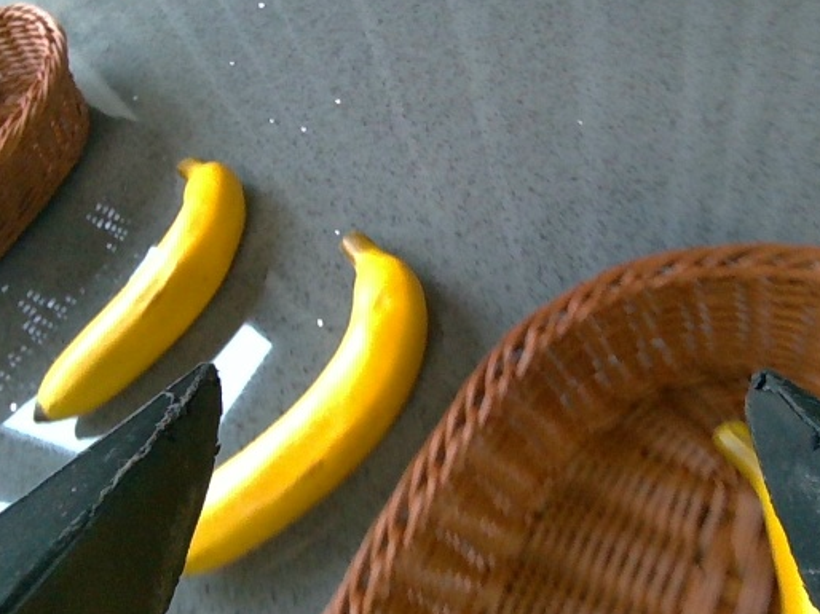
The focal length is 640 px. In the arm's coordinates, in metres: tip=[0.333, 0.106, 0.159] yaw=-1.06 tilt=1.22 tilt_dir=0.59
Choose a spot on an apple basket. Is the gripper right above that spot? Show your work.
Apple basket: pixel (0, 158)
Going straight down, the gripper lands at: (550, 604)
Gap right in the image: about -0.321 m
Gap up in the image: about 0.249 m
Image right, in the arm's axes = (cos(yaw), sin(yaw)) = (cos(-1.06), sin(-1.06)) = (0.489, -0.872)
Image up, in the arm's axes = (-sin(yaw), cos(yaw)) = (0.872, 0.489)
Move = gap right * image right + gap up * image up = -0.321 * (0.489, -0.872) + 0.249 * (0.872, 0.489) = (0.060, 0.402) m
Target = tip + move = (0.333, 0.106) + (0.060, 0.402) = (0.393, 0.508) m
Distance to move = sqrt(0.060^2 + 0.402^2) = 0.406 m
Lined up (within 0.02 m)? 0.406 >= 0.02, so no
